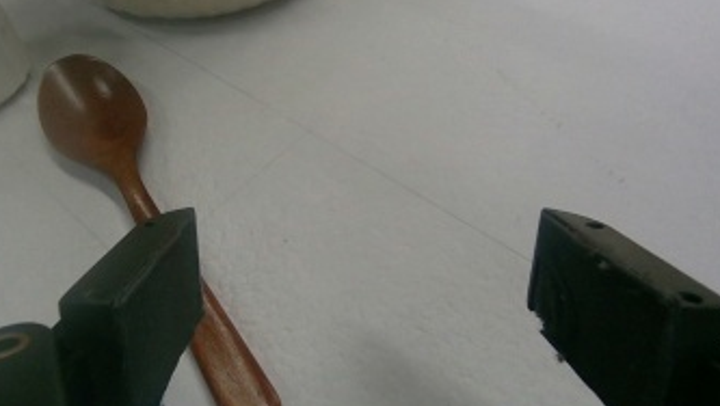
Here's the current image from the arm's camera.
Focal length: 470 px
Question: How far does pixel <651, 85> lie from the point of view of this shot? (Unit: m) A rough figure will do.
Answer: 0.23

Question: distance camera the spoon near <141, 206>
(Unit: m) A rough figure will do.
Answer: 0.17

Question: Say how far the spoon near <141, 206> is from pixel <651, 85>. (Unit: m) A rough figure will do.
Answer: 0.23

